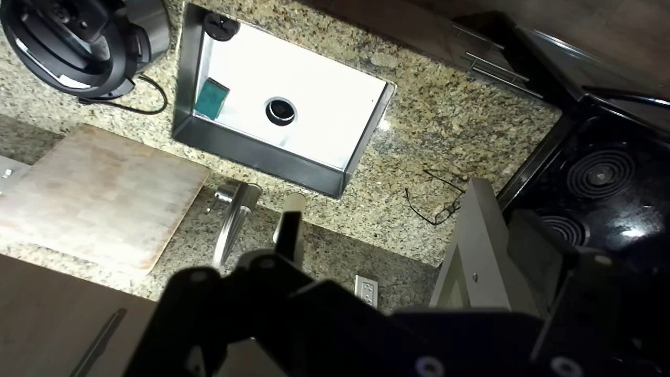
What's the distance from my viewpoint to the surface at <52, 130>?
=> 44.0 inches
Depth estimate for the surface at <263, 56>, please.
=> 42.9 inches
Give me the range from the camera to the surface at <571, 63>.
=> 46.1 inches
Tell me the distance from the camera to the surface at <643, 26>.
=> 58.8 inches
Between the surface at <540, 326> and the surface at <76, 42>, which is nearer the lens?
=> the surface at <540, 326>
What distance is the surface at <64, 18> from the camera at?
=> 25.5 inches
If I drew a straight line from the surface at <263, 56> to the surface at <76, 42>, how long would it be?
=> 19.4 inches
